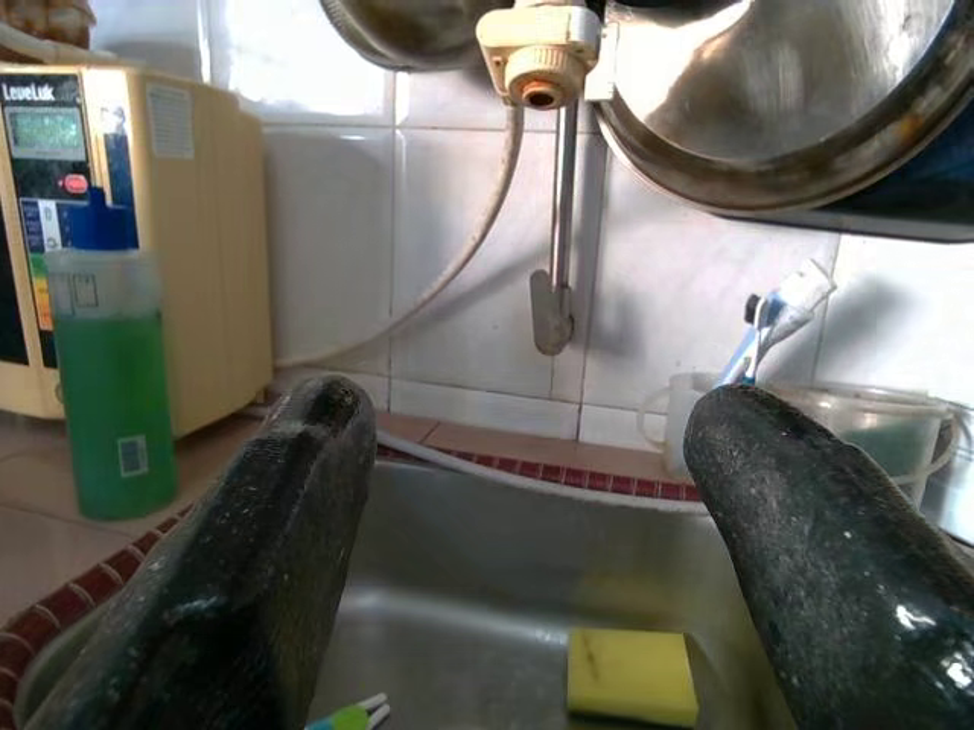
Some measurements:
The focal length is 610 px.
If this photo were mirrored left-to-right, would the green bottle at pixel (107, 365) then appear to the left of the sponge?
no
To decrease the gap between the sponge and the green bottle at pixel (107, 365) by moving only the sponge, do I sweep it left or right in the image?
left
